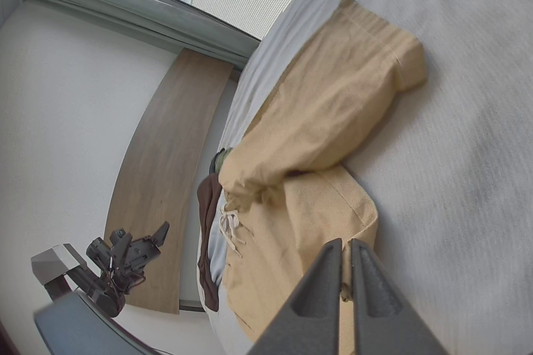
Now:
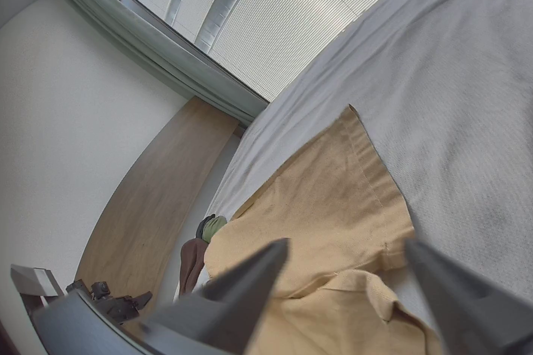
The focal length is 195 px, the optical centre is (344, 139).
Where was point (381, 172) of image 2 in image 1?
[383, 25]
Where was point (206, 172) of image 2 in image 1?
[209, 119]
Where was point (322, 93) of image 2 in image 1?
[317, 4]
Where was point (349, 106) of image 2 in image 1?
out of view
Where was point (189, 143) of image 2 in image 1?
[187, 94]
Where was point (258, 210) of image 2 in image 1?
[265, 117]
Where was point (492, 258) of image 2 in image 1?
[503, 45]
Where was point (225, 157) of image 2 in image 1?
[226, 102]
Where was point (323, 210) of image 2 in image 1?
[330, 78]
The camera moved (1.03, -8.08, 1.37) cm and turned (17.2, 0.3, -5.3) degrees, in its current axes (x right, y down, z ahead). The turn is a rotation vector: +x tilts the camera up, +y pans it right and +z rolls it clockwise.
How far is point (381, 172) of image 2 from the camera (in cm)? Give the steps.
In image 1: (383, 25)
Lens distortion: too large to triangulate
Depth by eye ≈ 17.7 cm
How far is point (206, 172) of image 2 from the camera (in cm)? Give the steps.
In image 1: (209, 119)
Lens distortion: too large to triangulate
Depth by eye ≈ 98.8 cm
